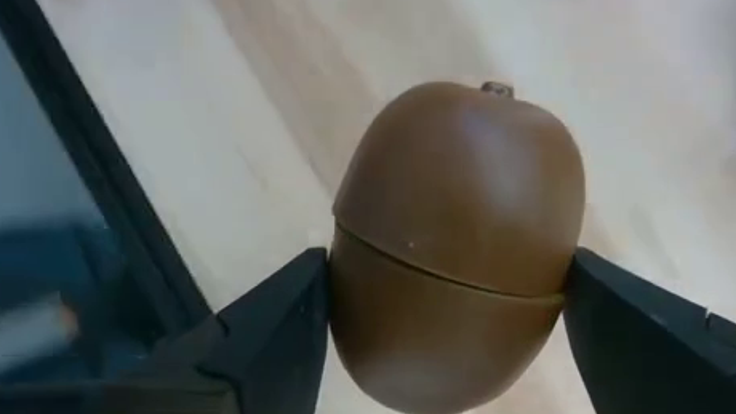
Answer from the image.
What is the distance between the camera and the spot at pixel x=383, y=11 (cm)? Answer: Somewhere near 18.6 centimetres.
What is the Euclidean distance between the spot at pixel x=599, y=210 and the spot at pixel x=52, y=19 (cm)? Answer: Best guess: 22.6 centimetres.
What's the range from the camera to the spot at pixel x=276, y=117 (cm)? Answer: Roughly 19.8 centimetres from the viewpoint.
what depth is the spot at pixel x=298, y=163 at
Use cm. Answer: Looks like 19.7 centimetres.
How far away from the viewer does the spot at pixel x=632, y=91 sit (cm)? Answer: I'd estimate 16.8 centimetres.
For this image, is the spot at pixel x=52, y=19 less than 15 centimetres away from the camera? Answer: no
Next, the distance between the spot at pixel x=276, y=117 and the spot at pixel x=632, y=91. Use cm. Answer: Approximately 12.8 centimetres.
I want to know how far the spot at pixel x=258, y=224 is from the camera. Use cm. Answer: Roughly 20.2 centimetres from the viewpoint.
